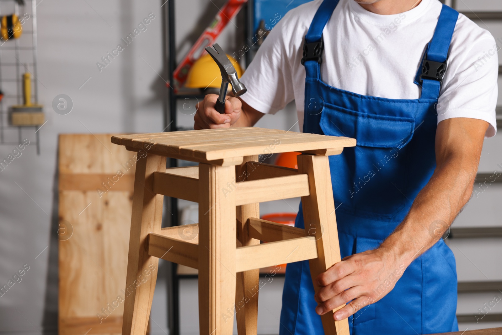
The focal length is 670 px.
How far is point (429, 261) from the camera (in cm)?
146.2
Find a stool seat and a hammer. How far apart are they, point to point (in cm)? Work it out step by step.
Stool seat: pixel (232, 143), depth ≈ 108.8 cm
Hammer: pixel (225, 76), depth ≈ 134.1 cm
Gap across the image ≈ 14.5 cm
Depth gap = 134.1 - 108.8 = 25.3 cm
Total distance = sqrt(gap across the image^2 + depth gap^2) = sqrt(14.5^2 + 25.3^2) = 29.2 cm
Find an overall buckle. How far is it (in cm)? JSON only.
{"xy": [432, 71], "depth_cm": 138.6}
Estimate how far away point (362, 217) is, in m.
1.455
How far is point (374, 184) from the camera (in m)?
1.451
